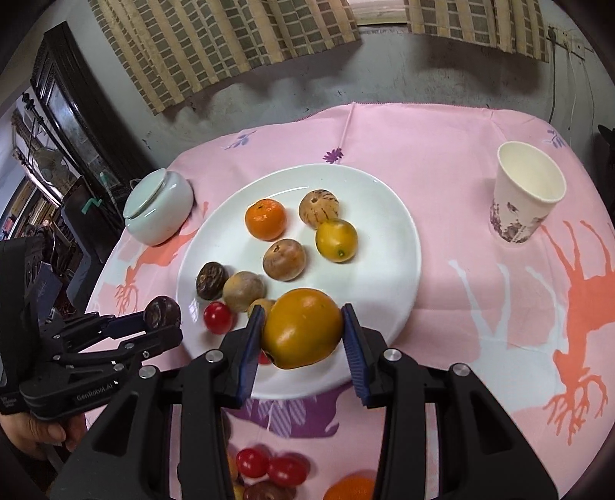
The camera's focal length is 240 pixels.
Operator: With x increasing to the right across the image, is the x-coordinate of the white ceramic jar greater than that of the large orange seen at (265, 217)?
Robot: No.
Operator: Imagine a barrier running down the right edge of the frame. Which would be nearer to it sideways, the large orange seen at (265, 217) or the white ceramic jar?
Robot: The large orange.
